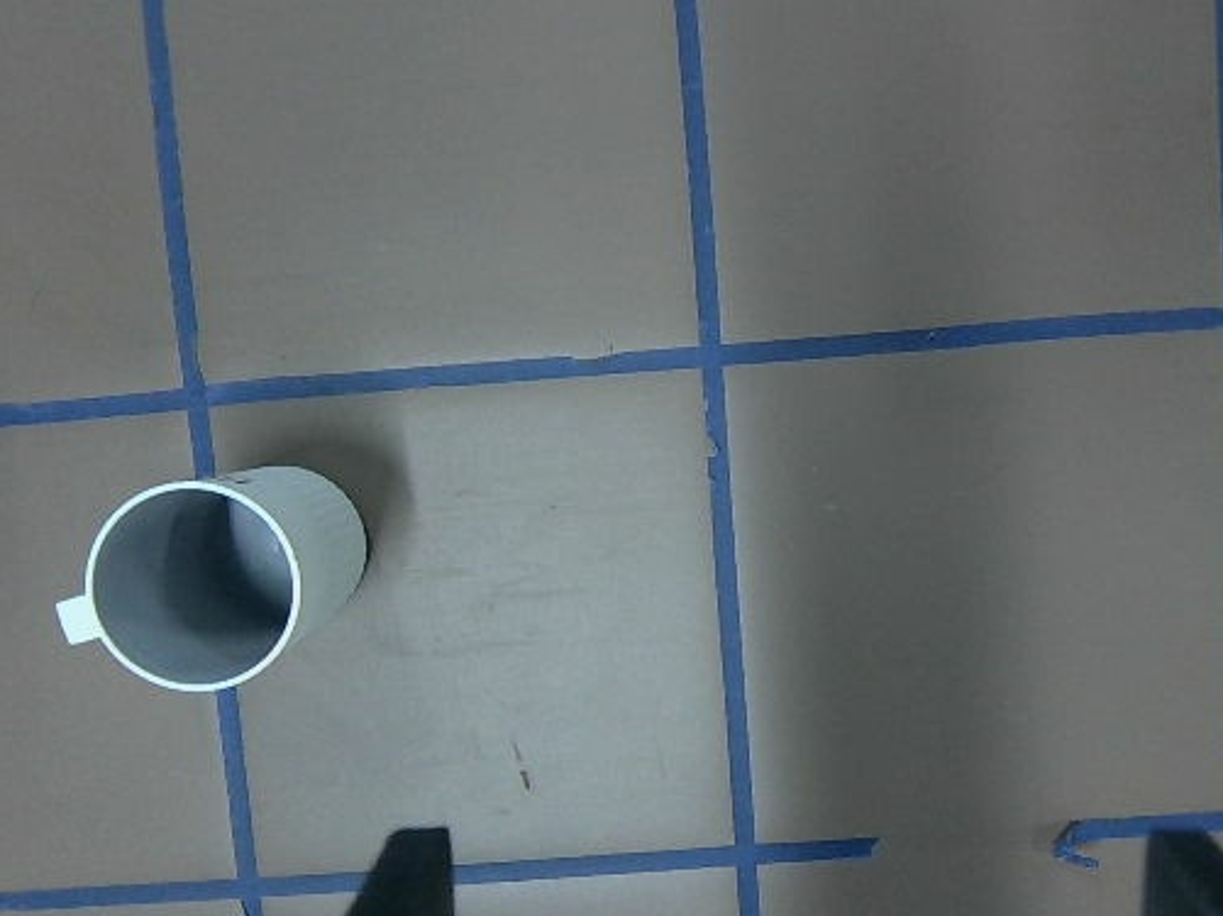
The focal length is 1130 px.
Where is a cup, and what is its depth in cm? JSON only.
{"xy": [211, 570], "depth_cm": 52.3}
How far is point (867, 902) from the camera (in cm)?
54.3
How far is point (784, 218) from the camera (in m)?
0.514
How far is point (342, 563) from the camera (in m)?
0.496
